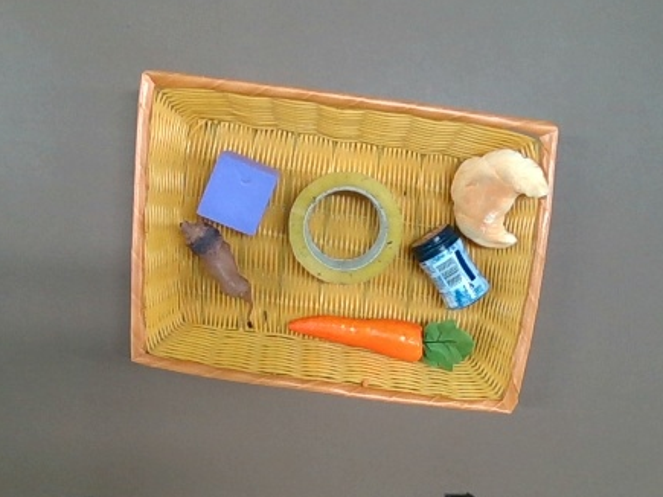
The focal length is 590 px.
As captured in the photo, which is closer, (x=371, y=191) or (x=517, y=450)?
(x=371, y=191)

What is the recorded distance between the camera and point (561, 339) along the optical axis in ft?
2.106

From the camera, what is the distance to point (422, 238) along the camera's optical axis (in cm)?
61.3

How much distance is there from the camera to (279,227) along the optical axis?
62.3 centimetres

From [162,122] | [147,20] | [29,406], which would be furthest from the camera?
[29,406]

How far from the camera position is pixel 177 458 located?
0.653 metres

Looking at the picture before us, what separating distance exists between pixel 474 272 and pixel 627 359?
21.1 centimetres

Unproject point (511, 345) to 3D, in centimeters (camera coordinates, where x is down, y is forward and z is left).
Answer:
(9.8, 59.2, -18.0)

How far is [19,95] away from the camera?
2.011 ft

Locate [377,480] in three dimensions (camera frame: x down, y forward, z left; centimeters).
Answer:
(26.5, 65.7, -5.2)

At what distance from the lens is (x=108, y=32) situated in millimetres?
607

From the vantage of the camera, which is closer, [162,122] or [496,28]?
[162,122]

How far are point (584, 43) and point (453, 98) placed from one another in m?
0.139

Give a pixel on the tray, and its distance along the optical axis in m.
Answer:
[339, 104], 0.553 m

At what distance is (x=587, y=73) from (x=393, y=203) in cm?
23.9

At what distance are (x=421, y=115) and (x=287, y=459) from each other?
0.398 meters

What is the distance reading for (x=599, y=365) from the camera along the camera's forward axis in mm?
645

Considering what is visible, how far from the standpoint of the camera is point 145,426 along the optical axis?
0.649m
